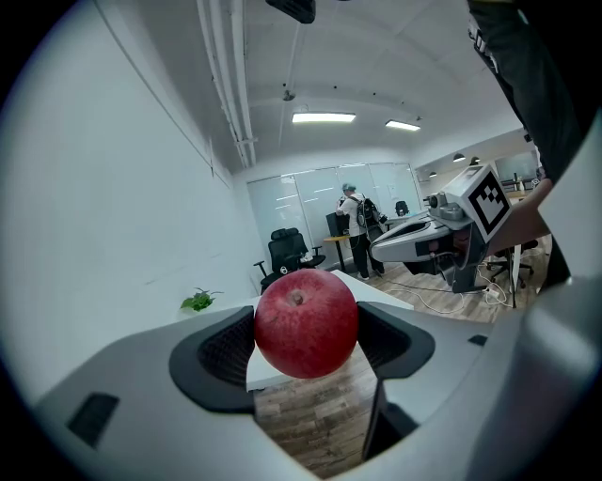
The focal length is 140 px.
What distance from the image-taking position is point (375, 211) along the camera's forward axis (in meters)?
2.123

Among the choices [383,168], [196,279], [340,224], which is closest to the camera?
[196,279]

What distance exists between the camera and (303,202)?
10.344ft

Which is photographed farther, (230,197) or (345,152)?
(345,152)

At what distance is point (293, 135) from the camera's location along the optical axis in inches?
116.66

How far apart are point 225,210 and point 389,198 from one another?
418.2 cm

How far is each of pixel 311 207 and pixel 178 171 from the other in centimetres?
268.1

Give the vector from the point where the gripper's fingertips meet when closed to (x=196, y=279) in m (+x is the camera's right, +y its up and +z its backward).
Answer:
(-0.700, -0.211, -0.658)

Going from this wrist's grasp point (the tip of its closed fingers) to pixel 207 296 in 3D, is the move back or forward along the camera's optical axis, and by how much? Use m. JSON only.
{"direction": "forward", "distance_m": 0.556}

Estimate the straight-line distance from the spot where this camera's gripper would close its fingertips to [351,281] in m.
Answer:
0.711

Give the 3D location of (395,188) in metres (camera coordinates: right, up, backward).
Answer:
(2.832, 1.555, -3.787)

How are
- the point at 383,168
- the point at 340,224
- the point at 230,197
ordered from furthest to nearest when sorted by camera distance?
the point at 383,168 > the point at 340,224 > the point at 230,197

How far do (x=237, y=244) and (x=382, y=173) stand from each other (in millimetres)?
4222

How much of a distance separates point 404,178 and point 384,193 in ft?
4.187

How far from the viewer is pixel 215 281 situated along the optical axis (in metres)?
1.036

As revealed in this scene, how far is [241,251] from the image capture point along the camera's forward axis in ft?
7.060

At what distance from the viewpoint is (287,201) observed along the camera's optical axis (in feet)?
10.129

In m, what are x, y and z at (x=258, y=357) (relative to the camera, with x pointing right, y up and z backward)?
(-0.154, -0.405, -0.386)

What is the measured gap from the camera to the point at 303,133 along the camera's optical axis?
118.76 inches

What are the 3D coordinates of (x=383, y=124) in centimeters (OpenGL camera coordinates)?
(223.5, 321.3, -301.5)

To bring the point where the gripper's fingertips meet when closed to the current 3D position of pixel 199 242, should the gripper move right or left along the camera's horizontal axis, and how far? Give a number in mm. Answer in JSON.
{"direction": "left", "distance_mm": 800}

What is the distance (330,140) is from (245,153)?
221.7 centimetres

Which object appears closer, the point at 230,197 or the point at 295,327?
the point at 295,327

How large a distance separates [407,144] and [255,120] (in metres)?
5.055

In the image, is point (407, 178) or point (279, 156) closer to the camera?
point (279, 156)

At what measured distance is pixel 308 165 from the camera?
3.148m

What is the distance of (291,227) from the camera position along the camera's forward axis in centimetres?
312.9
